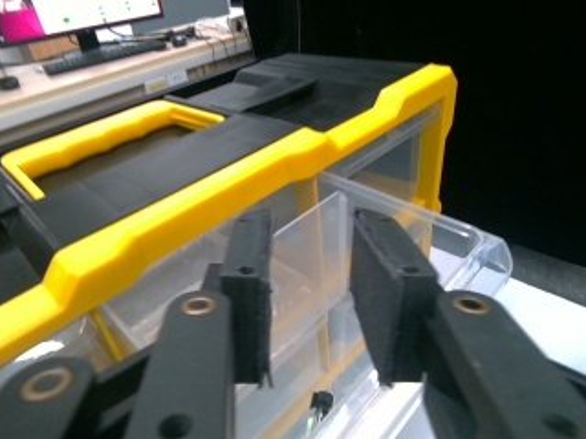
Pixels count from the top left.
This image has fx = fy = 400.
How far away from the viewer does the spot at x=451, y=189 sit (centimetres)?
150.1cm

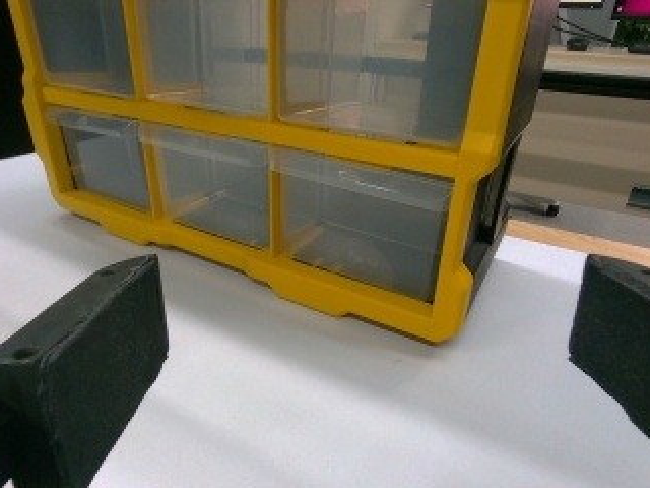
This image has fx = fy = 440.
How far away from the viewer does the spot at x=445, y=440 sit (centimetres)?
20.9cm

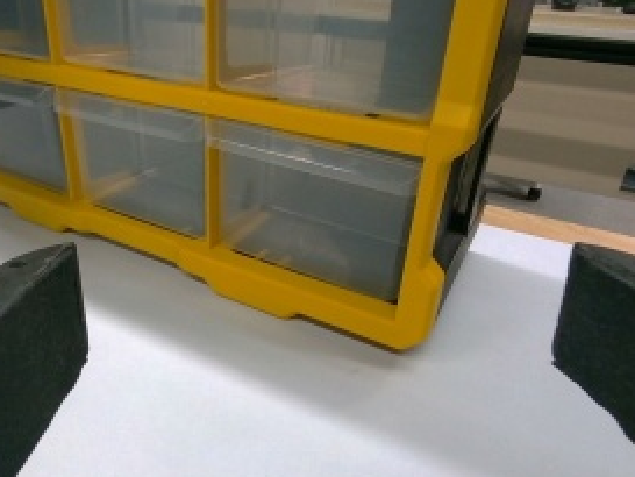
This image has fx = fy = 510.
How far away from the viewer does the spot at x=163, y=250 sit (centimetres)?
31.5cm

